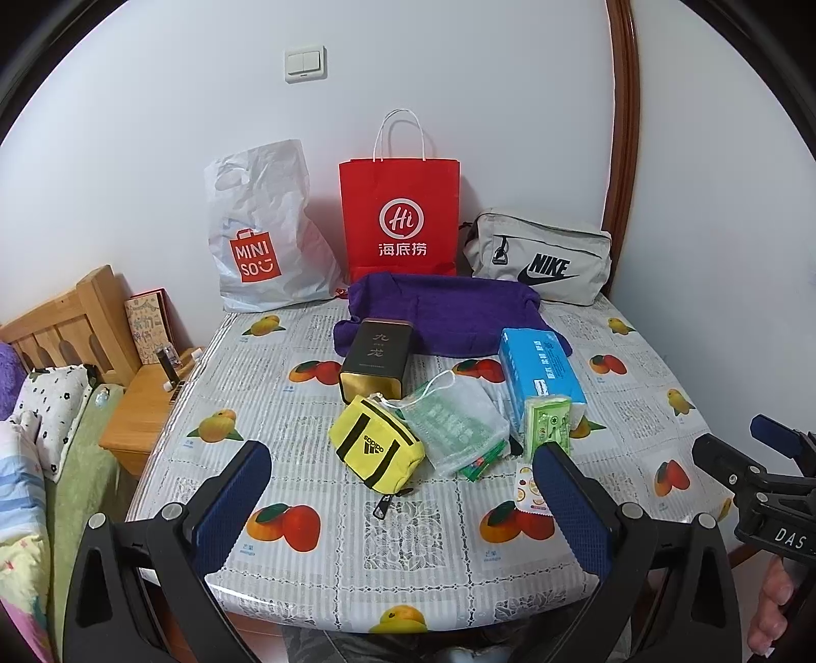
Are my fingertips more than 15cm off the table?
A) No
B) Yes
B)
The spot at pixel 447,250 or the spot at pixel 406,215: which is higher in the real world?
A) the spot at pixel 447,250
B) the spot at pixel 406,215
B)
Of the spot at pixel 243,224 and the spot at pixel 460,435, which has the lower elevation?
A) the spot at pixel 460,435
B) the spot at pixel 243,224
A)
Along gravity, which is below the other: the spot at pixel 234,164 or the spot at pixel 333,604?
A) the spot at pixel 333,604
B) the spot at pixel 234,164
A)
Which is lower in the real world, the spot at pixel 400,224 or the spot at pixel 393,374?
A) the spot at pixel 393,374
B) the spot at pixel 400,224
A)
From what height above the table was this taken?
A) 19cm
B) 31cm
B)
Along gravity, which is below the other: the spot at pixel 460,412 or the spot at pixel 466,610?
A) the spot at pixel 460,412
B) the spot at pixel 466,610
B)
